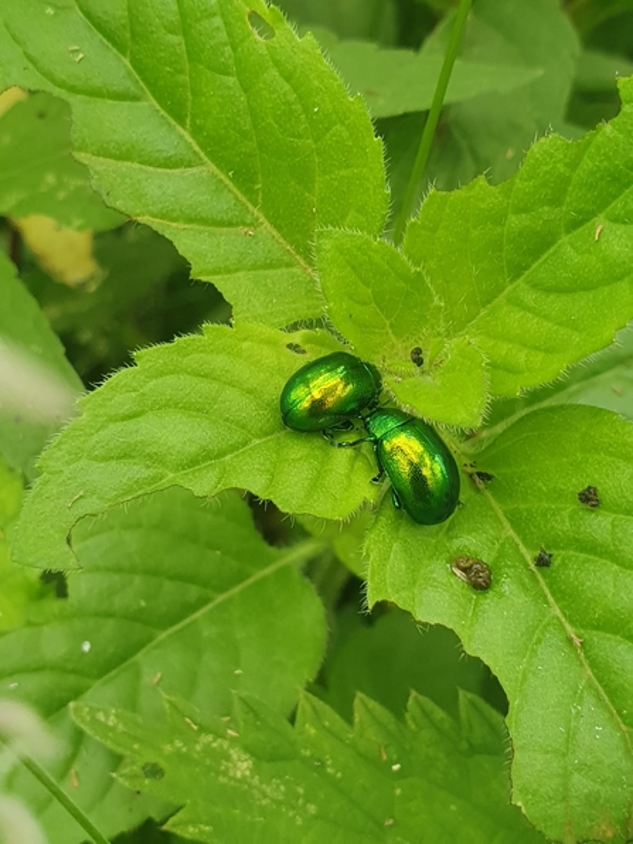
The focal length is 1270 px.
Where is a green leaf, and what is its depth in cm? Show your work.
Position in the image: (190, 438)
Edge pixels: (34, 486), (337, 347)
Size in pixels = √((337 - 34)² + (486 - 347)²) = 333 px
Real size ≈ 2.3 cm
Distance from the camera = focal length × real size / size in pixels = 1270 × 2.3 / 333 = 8.8 cm
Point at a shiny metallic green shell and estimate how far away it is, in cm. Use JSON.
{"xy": [415, 465], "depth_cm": 9.1}
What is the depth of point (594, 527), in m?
0.090
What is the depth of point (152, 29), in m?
0.096
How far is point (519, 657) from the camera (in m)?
0.087
